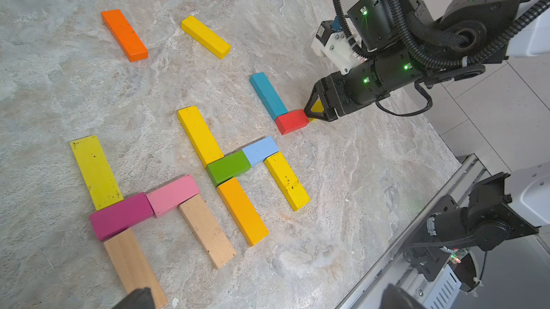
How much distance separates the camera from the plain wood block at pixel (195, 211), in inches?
Estimated at 12.4 in.
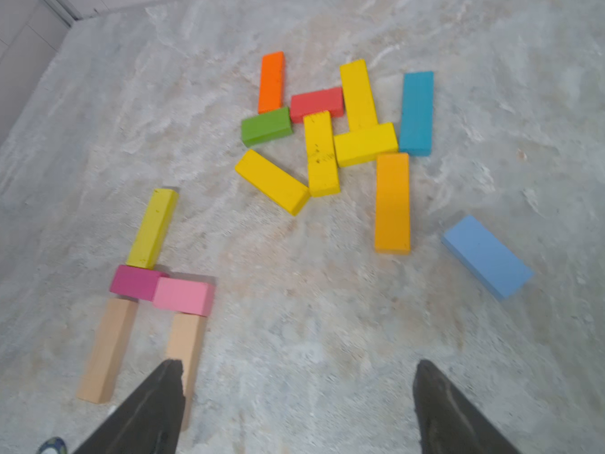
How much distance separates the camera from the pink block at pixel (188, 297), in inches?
Estimated at 12.0 in.
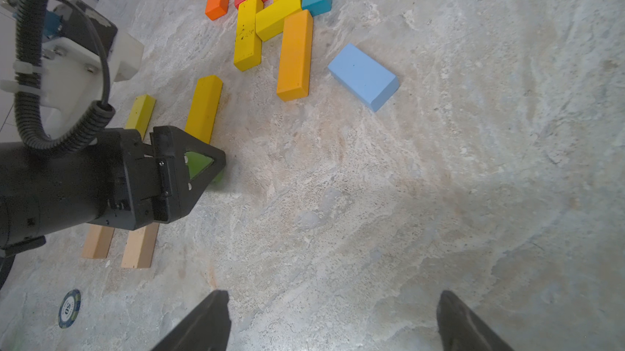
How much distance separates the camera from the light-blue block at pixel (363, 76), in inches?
Estimated at 8.0 in.
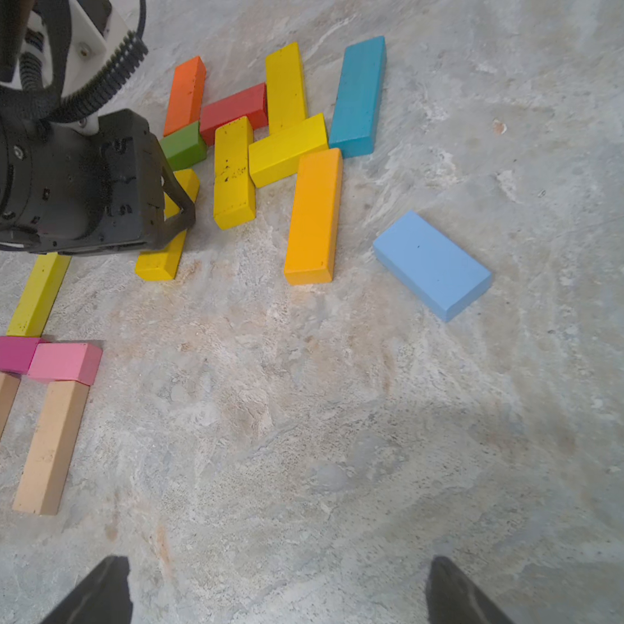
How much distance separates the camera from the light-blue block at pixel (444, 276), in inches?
Estimated at 7.9 in.
